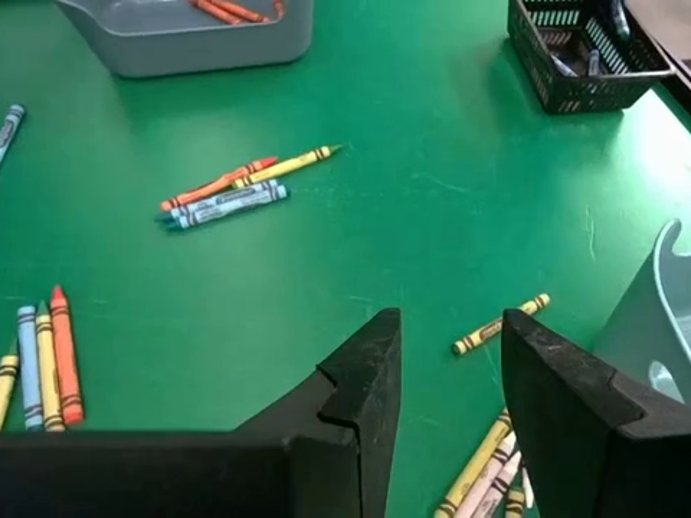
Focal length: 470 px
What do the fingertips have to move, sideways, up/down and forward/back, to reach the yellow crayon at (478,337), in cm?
Right by 3.0 cm; down by 10.3 cm; forward by 17.5 cm.

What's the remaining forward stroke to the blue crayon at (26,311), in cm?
15.9 cm.

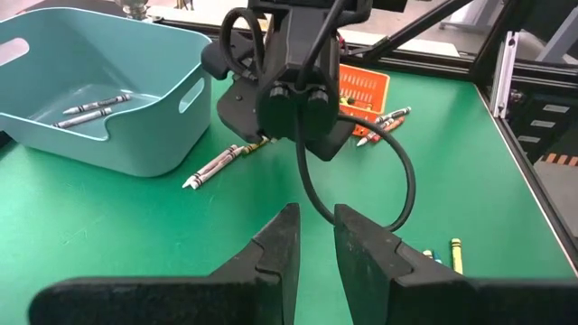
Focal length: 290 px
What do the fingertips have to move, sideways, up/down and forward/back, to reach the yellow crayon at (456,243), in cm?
Right by 17.4 cm; down by 13.8 cm; forward by 18.0 cm.

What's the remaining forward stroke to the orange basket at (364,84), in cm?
40.6 cm.

